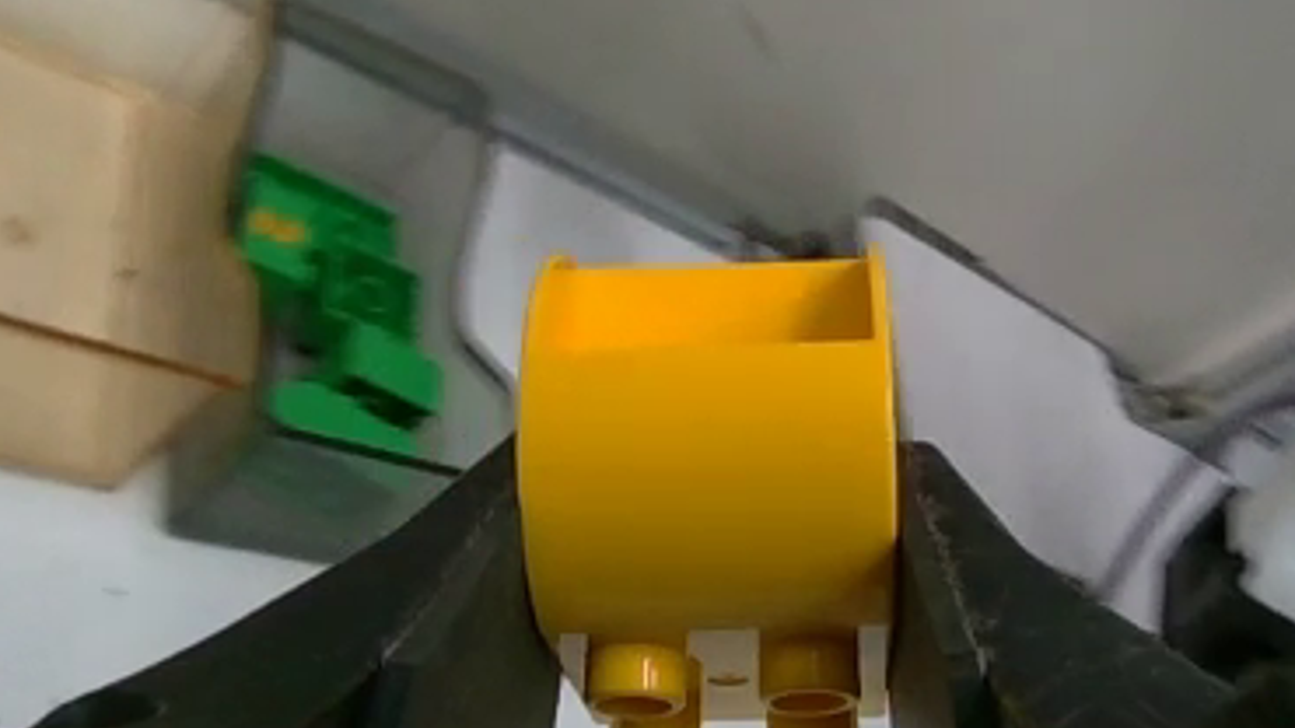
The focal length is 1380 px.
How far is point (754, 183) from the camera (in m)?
0.746
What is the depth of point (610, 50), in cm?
66.3
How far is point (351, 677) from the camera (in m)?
0.082
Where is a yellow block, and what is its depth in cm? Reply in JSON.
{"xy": [705, 411], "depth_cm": 11.6}
